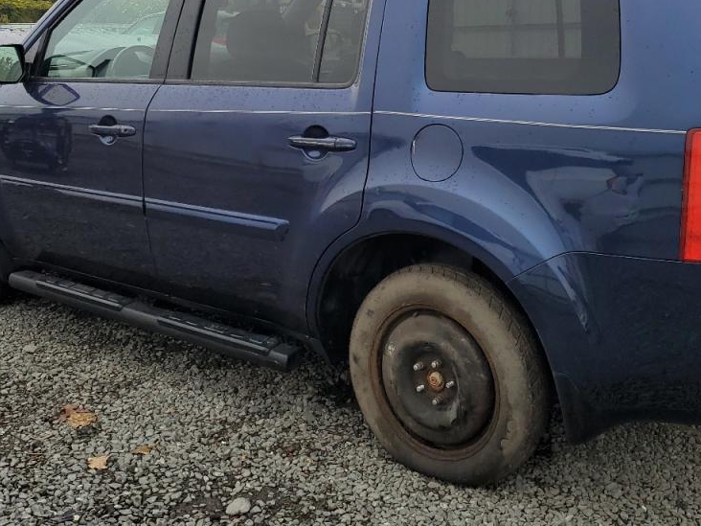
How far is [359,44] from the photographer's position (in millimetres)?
2962

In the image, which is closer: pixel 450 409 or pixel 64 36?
pixel 450 409

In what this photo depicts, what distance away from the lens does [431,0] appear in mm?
2813

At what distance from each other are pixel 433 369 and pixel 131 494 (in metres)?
1.12

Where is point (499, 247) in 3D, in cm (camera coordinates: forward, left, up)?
(258, -45, 5)

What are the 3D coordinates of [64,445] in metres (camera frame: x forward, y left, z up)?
(3.39, 1.08, -0.69)

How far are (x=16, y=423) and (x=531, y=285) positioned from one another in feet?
7.24

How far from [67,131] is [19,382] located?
114cm

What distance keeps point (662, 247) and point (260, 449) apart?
1720 mm

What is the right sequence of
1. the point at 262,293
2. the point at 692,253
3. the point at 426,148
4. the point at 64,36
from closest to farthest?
the point at 692,253, the point at 426,148, the point at 262,293, the point at 64,36

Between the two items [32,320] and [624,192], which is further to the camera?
[32,320]

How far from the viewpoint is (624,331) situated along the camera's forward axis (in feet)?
8.06

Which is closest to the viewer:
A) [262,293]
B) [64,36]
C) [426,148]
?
[426,148]

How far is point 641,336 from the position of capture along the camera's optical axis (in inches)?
95.9

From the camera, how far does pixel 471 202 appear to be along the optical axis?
2.62 m

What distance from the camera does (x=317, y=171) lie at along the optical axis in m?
3.02

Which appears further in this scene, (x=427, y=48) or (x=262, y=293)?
(x=262, y=293)

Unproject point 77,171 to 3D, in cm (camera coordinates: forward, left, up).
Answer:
(390, 123, 41)

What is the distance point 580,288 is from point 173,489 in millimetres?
1571

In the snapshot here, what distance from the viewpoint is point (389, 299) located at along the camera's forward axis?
2954 mm

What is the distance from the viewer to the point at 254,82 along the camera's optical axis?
3271 millimetres

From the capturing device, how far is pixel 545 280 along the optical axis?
2.52m

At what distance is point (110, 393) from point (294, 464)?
1056 millimetres
